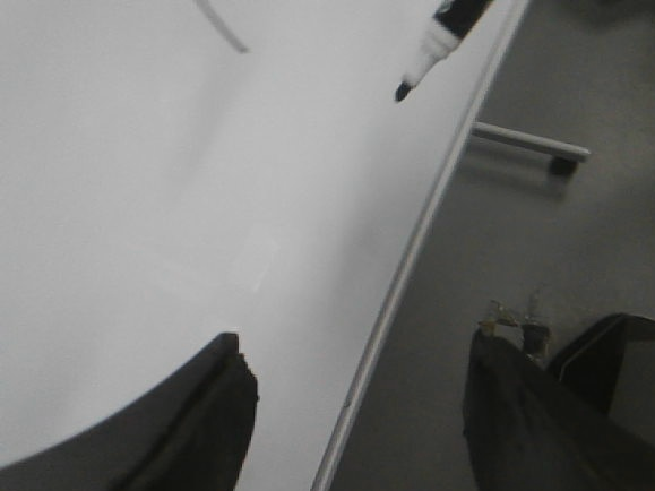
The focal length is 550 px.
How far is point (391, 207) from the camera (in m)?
0.461
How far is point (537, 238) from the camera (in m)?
1.173
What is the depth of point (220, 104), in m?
0.346
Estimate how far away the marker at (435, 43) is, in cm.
19.5
